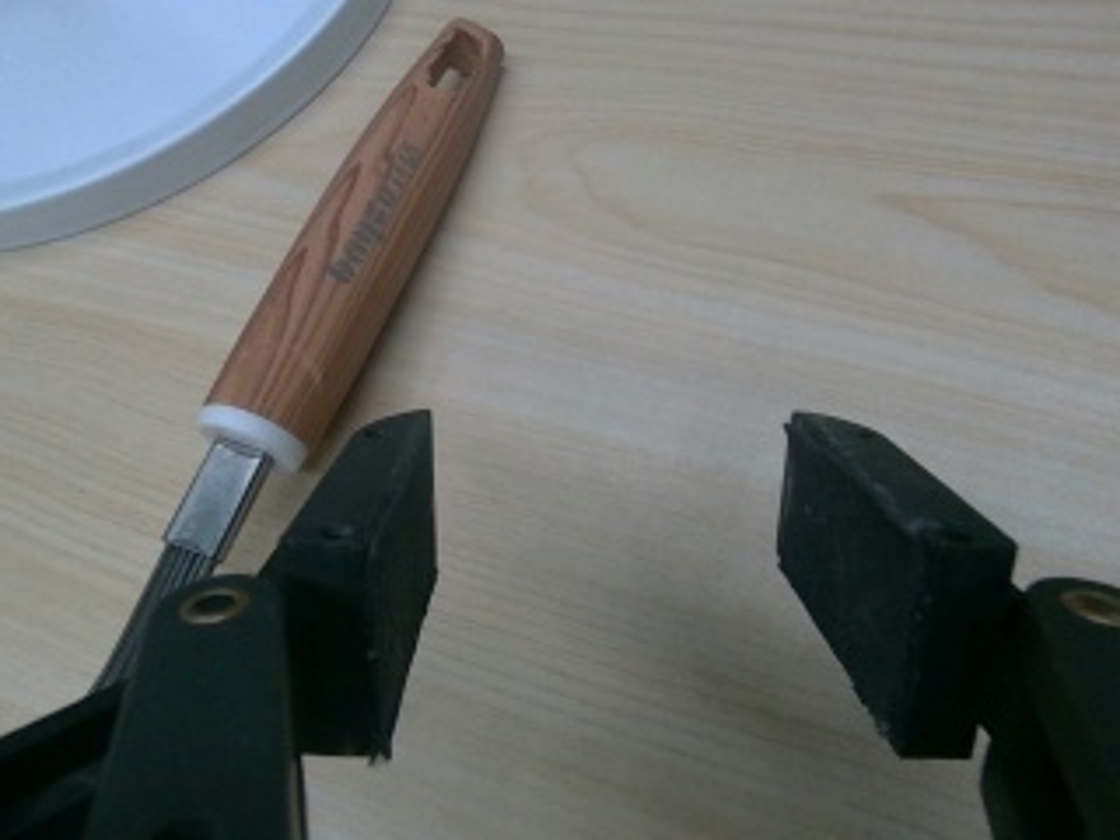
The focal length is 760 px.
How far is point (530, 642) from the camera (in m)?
0.132
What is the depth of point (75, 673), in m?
0.143
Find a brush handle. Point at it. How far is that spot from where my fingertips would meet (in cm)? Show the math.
Where the fingertips would meet: pixel (604, 477), depth ≈ 11.2 cm
Brush handle: pixel (348, 267), depth ≈ 15.0 cm
Ahead = object depth − fingertip depth = 15.0 − 11.2 = 3.8 cm
Right of the fingertips ≈ -4.7 cm
Down from the fingertips ≈ -3.9 cm
Total distance = √(ahead² + right² + down²) = √(3.8² + (-4.7)² + (-3.9)²) = 7.2 cm
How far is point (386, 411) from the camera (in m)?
0.157
